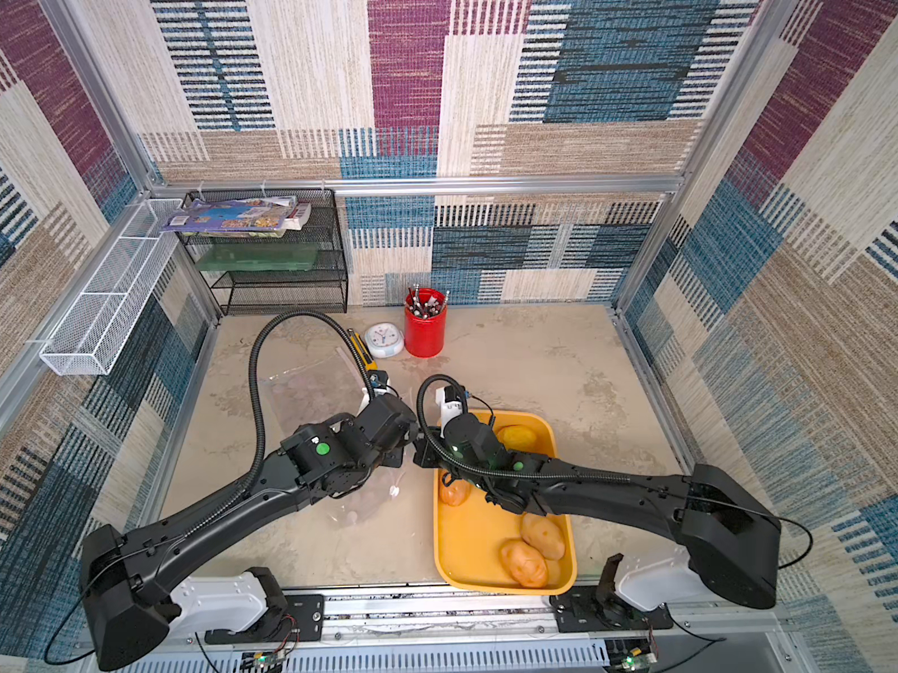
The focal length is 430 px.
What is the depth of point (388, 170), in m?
0.95
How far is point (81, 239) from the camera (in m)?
0.77
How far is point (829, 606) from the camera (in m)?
0.68
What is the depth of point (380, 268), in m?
1.16
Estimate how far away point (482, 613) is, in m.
0.77
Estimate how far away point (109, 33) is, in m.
0.74
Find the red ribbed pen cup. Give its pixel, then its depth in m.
(424, 319), 1.011 m
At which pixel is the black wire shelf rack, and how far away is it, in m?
(298, 268), 0.956 m
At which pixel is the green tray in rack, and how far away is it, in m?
(236, 256), 1.001 m
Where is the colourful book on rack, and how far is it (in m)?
(253, 216), 0.833 m
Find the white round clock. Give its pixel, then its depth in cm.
(381, 340), 111.6 cm
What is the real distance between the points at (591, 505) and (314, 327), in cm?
85.3
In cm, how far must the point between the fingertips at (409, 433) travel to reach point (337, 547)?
26.4
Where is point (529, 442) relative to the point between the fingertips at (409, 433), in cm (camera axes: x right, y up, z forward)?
25.7, -3.7, 9.1
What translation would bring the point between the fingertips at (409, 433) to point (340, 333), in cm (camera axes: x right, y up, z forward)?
-10.4, 18.5, -19.9
